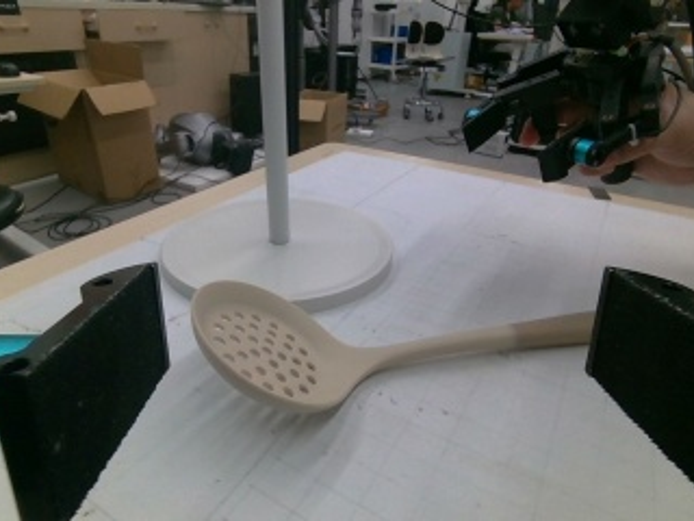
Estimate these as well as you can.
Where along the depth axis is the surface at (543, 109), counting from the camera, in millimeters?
roughly 361 mm
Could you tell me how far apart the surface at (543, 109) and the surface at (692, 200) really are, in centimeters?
roughly 275.1 cm
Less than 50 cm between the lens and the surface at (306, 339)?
yes
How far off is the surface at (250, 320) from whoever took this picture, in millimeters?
roughly 287 mm
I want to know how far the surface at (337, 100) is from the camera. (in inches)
roughly 100.1 in
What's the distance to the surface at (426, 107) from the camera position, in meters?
roughly 3.783 m
